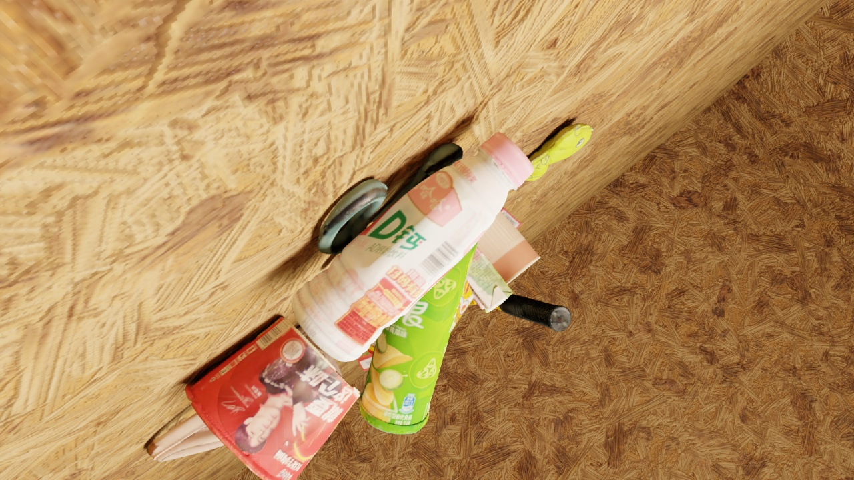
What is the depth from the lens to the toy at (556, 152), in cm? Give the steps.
Opposite edges: (527, 179), (592, 129)
Physical span across the view ≈ 10.3 cm
Apparent span = √((592 − 527)² + (179 − 129)²) = 82 px
Focal length ≈ 610 px
Distance from the camera = focal length × physical span ÷ apparent span = 610 × 10.3 ÷ 82 = 76.6 cm
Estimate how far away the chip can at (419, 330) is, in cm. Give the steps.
Opposite edges: (471, 249), (401, 434)
Physical span across the view ≈ 18.9 cm
Apparent span = √((471 − 401)² + (434 − 249)²) = 198 px
Distance from the camera = focal length × physical span ÷ apparent span = 610 × 18.9 ÷ 198 = 58.2 cm
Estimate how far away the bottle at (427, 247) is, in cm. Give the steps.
Opposite edges: (310, 340), (515, 145)
Physical span across the view ≈ 20.7 cm
Apparent span = √((515 − 310)² + (340 − 145)²) = 283 px
Distance from the camera = focal length × physical span ÷ apparent span = 610 × 20.7 ÷ 283 = 44.6 cm
